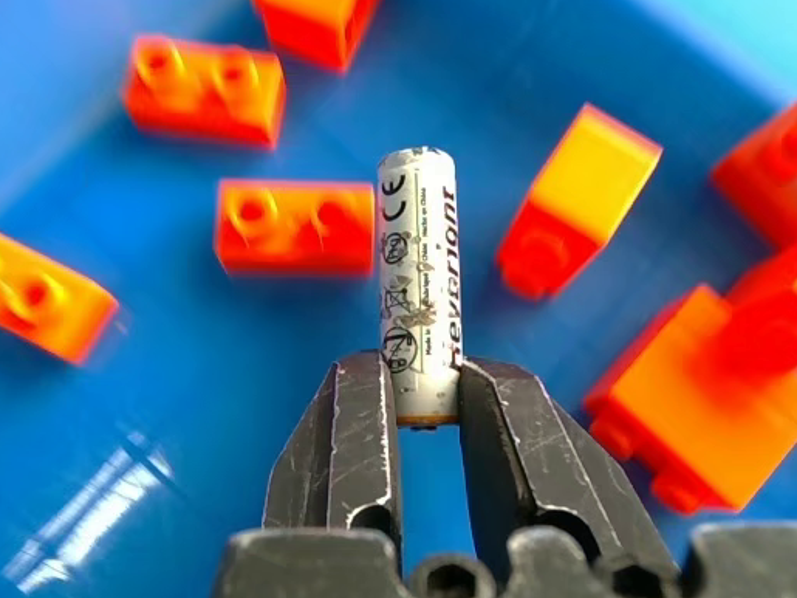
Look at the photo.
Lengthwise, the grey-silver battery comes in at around 5 centimeters.
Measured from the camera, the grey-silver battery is 10 centimeters away.
